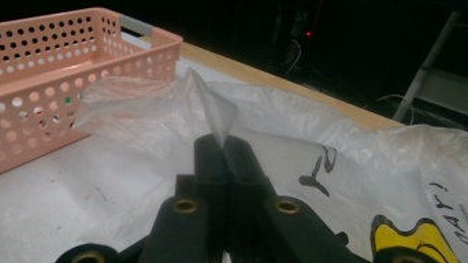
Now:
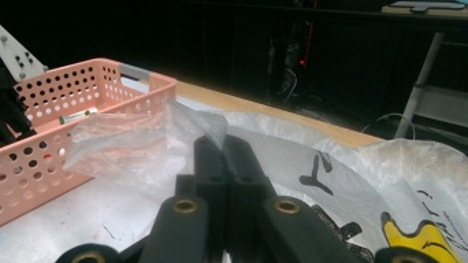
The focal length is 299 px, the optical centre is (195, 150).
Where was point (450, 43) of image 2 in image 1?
[464, 25]
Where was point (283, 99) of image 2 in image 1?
[285, 71]
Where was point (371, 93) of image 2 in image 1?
[375, 72]
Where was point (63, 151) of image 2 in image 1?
[55, 105]
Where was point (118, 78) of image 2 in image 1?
[118, 32]
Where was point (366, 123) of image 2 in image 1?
[365, 103]
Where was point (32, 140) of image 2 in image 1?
[22, 91]
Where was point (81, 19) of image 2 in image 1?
out of view
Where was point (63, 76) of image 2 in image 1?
[58, 23]
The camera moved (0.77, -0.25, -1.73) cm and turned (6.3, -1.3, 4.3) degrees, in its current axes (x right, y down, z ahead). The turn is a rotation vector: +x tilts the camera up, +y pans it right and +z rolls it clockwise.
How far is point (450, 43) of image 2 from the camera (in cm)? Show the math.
Match in image 1: (464, 25)
Lens distortion: small
Without the rotation = (464, 25) rotated by (-6.3, 1.3, -4.3) degrees = (456, 41)
Parallax in x = 456 - 450 = 6 px, too small to triangulate
Estimated depth ≈ 123.8 cm
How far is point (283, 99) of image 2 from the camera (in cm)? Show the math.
Match in image 1: (285, 71)
Lens distortion: small
Without the rotation = (285, 71) rotated by (-6.3, 1.3, -4.3) degrees = (285, 98)
Parallax in x = 285 - 283 = 2 px, too small to triangulate
Estimated depth ≈ 202.1 cm
